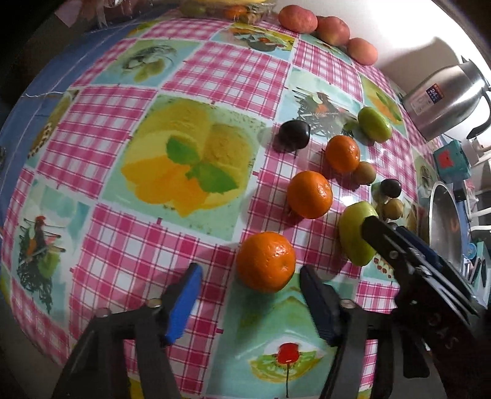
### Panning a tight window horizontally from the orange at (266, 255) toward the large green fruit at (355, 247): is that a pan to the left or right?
Right

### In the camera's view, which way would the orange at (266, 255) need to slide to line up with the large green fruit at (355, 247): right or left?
Right

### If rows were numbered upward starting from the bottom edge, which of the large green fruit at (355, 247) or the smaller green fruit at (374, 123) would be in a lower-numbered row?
The large green fruit

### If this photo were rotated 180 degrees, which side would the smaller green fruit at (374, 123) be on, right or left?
Left

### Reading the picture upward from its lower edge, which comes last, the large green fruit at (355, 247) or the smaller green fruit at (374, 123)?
The smaller green fruit

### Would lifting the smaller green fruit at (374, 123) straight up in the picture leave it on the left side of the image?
No

